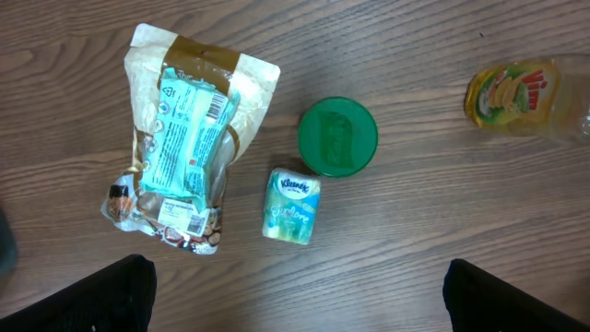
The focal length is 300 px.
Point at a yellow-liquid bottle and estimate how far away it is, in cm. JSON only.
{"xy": [527, 100], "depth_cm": 21.9}
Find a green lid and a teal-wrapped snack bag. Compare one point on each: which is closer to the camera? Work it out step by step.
Green lid: pixel (338, 135), depth ≈ 24.1 cm
Teal-wrapped snack bag: pixel (293, 188), depth ≈ 31.3 cm
Compare the depths: 24.1 < 31.3
Closer: green lid
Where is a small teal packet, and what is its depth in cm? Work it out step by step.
Location: (195, 110)
Opposite edges: (167, 196), (202, 81)
Apparent size = √((202 − 167)² + (196 − 81)²) = 120 px
Actual size ≈ 11.8 cm
Distance from the camera = focal length × actual size ÷ apparent size = 300 × 11.8 ÷ 120 = 29.5 cm
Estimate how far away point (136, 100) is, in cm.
29.7
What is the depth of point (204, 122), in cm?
29.3
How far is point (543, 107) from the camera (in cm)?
20.6
